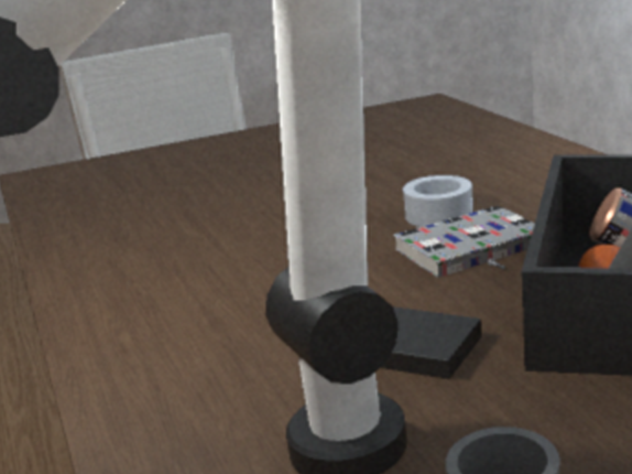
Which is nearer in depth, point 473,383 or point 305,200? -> point 305,200
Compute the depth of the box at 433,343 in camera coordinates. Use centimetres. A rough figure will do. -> 94 centimeters
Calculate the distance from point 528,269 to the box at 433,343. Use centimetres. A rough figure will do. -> 14 centimeters
